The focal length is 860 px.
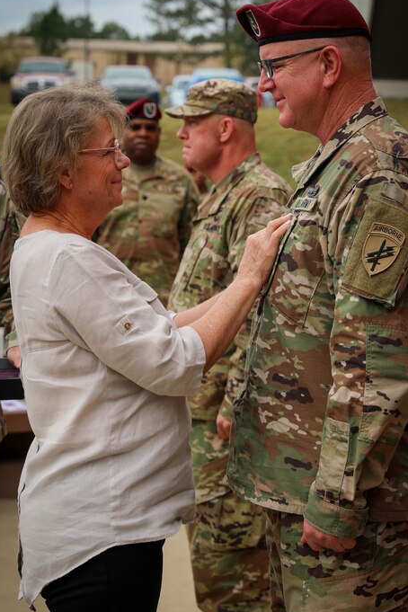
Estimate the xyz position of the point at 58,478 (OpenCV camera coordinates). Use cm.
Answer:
(-29, 35, 172)

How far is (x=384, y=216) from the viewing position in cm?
167

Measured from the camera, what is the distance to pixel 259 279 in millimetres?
1872

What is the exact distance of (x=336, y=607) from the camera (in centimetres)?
180

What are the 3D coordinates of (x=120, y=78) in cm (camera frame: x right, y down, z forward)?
(-121, -332, 1262)

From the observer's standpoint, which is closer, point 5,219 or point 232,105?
point 5,219

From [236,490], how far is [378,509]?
36cm

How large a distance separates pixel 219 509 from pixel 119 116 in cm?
155

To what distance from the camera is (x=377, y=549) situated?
5.96 feet

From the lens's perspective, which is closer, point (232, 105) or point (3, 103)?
point (232, 105)

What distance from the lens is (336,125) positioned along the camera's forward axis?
1.92 m

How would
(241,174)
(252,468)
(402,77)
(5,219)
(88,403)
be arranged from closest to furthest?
1. (88,403)
2. (252,468)
3. (5,219)
4. (241,174)
5. (402,77)

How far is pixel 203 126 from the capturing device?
124 inches

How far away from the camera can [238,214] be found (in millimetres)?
2922

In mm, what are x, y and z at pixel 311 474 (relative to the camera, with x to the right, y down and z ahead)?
(236, 370, 1872)

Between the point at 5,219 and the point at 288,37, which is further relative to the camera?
the point at 5,219

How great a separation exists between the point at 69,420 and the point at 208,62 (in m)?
11.3

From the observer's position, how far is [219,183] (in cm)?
312

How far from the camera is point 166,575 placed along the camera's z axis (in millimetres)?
3872

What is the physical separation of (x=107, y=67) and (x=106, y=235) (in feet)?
29.2

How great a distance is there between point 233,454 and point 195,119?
5.00 ft

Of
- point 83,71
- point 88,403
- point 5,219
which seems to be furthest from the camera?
point 83,71

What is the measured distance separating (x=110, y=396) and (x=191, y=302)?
1.29m
